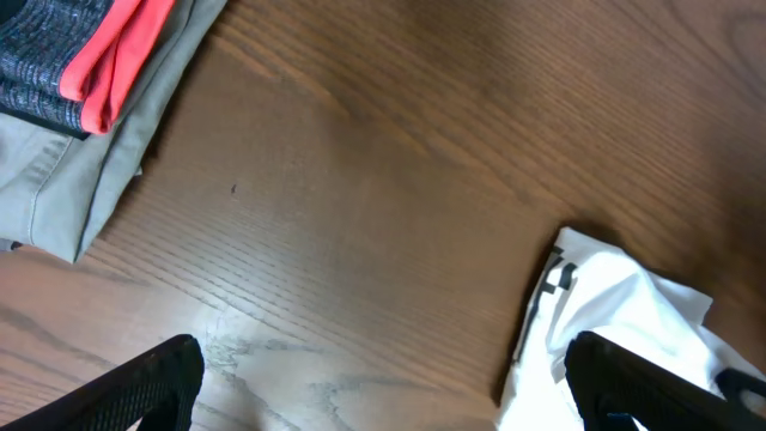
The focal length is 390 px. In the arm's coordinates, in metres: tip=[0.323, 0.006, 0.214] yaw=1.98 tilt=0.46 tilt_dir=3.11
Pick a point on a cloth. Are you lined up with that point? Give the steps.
Cloth: pixel (600, 295)
Going straight down, the gripper lands at: (325, 245)
Error right in the picture: about 0.212 m
Error up in the picture: about -0.036 m
Picture right, in the arm's axes = (cos(yaw), sin(yaw)) = (cos(1.98), sin(1.98)) = (-0.398, 0.917)
Picture up, in the arm's axes = (-sin(yaw), cos(yaw)) = (-0.917, -0.398)
Move = error right * picture right + error up * picture up = 0.212 * (-0.398, 0.917) + (-0.036) * (-0.917, -0.398) = (-0.051, 0.209) m
Goal = tip + move = (0.323, 0.006) + (-0.051, 0.209) = (0.272, 0.215) m
Distance to move = sqrt((-0.051)^2 + 0.209^2) = 0.215 m
Lined up (within 0.02 m)? 0.215 >= 0.02, so no
